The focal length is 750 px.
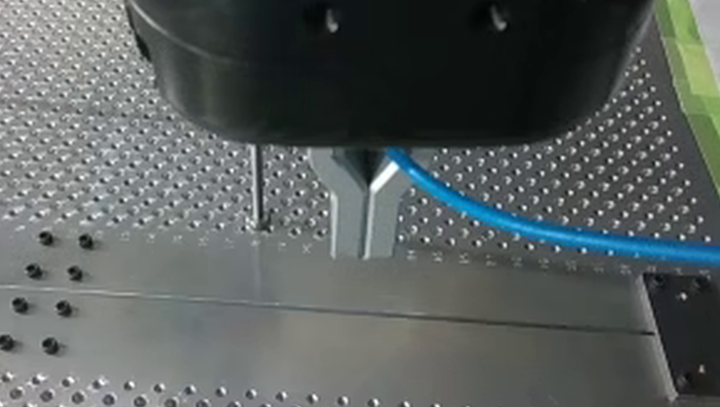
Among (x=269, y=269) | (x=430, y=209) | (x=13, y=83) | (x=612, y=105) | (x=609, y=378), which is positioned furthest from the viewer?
(x=612, y=105)

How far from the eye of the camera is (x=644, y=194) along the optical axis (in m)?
0.64

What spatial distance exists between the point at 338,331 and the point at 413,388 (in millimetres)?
64

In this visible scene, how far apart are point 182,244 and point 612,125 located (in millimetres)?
397

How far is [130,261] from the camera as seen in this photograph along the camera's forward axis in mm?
552

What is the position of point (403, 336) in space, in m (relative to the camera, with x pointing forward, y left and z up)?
(0.531, -0.030, -0.093)

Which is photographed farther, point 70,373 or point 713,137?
point 713,137

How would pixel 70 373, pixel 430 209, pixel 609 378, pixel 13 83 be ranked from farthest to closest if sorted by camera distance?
pixel 13 83 > pixel 430 209 > pixel 609 378 > pixel 70 373

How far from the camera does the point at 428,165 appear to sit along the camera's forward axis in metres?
0.65

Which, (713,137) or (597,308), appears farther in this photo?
(713,137)

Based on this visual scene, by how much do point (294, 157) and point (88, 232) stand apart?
180mm

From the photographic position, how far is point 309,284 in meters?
0.55

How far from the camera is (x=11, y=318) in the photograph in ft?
1.68

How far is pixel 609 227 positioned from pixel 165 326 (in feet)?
1.16

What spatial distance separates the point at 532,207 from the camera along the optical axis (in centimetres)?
62.3

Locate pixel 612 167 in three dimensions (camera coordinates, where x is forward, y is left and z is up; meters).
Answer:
(0.661, -0.213, 0.031)

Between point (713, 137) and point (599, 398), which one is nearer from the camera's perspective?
point (599, 398)

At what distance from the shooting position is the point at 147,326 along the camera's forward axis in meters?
0.52

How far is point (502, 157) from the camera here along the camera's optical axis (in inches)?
25.95

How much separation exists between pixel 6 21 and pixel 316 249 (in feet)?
1.37

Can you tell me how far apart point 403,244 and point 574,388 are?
15.7cm

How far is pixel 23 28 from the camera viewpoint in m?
0.72

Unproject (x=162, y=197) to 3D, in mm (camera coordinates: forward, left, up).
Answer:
(597, 159, 5)
